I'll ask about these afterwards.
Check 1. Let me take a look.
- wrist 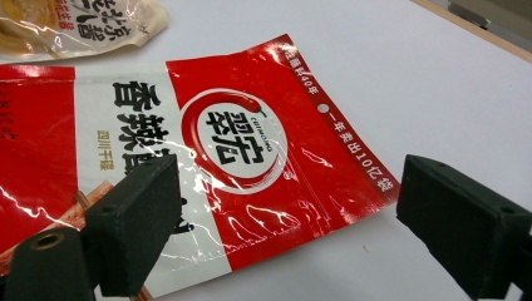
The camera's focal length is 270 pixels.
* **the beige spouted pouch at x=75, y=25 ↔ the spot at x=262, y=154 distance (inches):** 6.5
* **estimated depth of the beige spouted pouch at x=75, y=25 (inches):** 7.6
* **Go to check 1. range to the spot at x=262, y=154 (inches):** 6.5
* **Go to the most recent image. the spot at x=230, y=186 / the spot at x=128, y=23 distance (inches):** 6.4
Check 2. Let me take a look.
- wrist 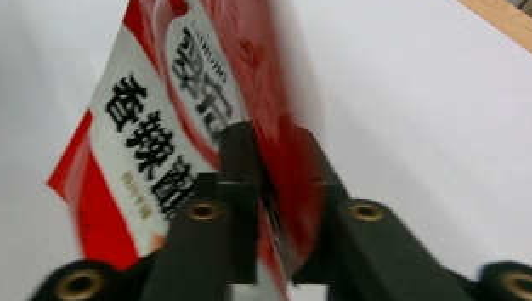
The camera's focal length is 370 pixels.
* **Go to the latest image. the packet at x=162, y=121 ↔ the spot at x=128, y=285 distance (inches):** 4.1
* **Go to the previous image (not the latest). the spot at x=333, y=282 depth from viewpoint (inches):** 5.4
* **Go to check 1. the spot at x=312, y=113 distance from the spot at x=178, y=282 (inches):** 5.1
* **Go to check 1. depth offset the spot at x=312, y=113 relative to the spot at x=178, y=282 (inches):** 2.7
